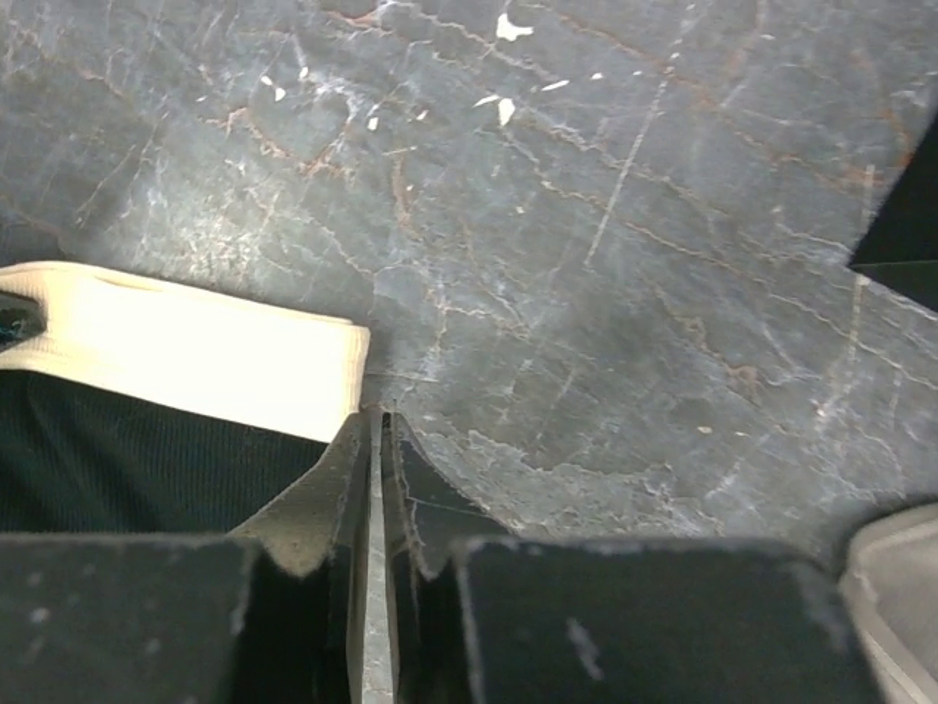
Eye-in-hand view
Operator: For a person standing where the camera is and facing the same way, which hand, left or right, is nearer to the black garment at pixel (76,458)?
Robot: left
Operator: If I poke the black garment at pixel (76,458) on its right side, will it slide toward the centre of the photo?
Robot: no
